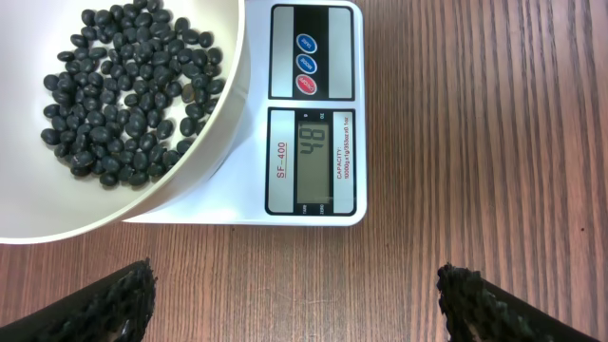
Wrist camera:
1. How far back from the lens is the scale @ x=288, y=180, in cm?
approximately 19.1 centimetres
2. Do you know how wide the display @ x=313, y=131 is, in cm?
approximately 2.0 centimetres
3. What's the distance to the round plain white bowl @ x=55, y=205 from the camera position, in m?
approximately 0.159 metres
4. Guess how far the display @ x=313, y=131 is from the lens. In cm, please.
approximately 19.6 centimetres
